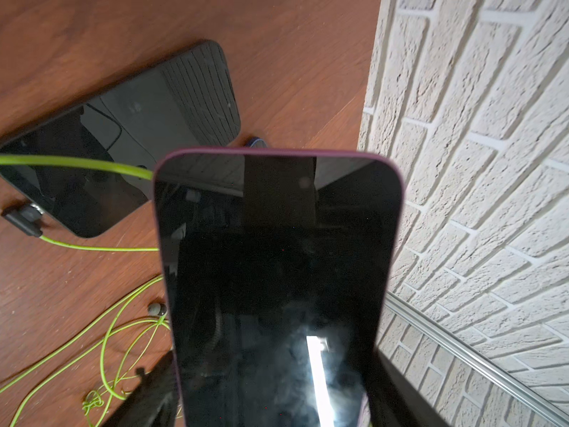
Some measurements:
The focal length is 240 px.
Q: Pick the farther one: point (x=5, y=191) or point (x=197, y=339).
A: point (x=5, y=191)
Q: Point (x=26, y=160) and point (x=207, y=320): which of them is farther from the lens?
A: point (x=26, y=160)
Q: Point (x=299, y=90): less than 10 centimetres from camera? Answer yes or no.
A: no
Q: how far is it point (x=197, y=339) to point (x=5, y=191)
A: 14.6 centimetres
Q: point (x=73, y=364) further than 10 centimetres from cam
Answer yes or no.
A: yes
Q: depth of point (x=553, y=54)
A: 28.8 centimetres
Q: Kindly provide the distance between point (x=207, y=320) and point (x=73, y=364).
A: 23.6 centimetres
